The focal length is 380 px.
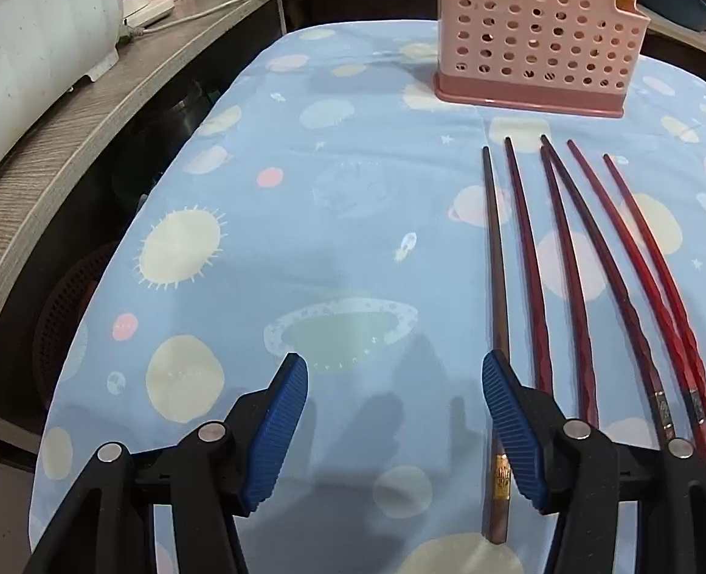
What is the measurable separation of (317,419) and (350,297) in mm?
65

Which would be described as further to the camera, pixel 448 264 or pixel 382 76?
pixel 382 76

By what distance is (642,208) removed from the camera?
19.9cm

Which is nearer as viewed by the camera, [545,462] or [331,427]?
[545,462]

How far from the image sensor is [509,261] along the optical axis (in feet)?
0.631

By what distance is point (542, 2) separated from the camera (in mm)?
192

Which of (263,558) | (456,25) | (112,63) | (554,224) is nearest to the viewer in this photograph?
(263,558)

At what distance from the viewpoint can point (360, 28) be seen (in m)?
0.412

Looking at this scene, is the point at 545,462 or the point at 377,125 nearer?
the point at 545,462

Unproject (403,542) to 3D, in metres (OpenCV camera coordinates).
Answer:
(0.018, 0.107, 0.128)

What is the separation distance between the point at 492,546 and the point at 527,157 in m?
0.242

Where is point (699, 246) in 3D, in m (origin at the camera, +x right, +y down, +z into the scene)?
(0.239, -0.023, 0.175)

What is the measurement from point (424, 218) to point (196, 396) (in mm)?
161

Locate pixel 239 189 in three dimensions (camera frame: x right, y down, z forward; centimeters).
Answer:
(-8.1, -6.7, 24.9)

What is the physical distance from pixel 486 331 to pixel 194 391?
15.0 centimetres

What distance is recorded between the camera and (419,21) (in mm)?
415

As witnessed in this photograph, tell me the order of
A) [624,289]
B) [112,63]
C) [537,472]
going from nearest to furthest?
[537,472]
[624,289]
[112,63]

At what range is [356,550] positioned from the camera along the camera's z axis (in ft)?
0.422

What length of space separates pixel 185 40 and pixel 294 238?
285 mm

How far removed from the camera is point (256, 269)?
21.0 centimetres

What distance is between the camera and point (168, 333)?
0.194 m

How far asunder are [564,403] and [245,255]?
0.189m

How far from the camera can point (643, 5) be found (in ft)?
1.555
